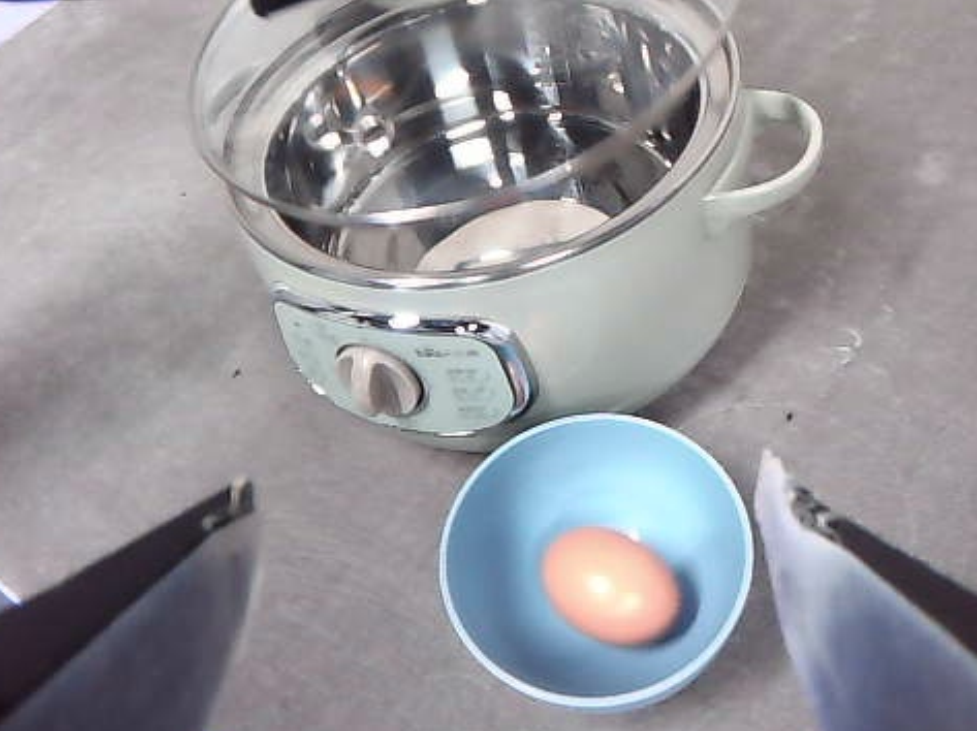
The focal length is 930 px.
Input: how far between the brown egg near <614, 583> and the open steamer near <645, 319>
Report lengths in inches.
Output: 4.2 inches
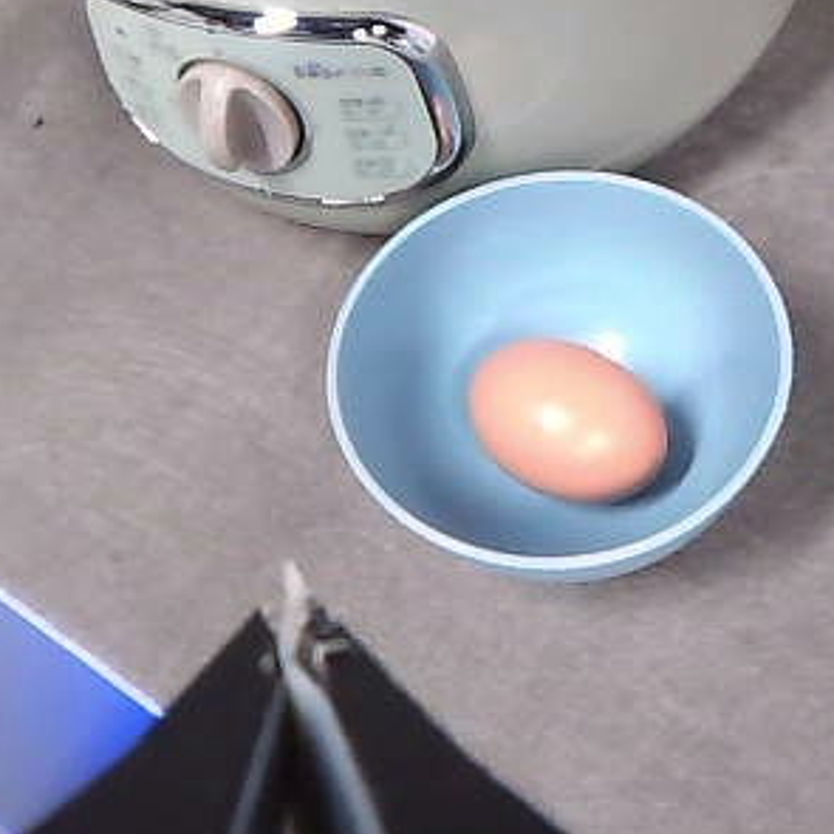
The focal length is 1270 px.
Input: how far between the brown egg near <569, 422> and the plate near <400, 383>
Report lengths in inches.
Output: 2.1 inches
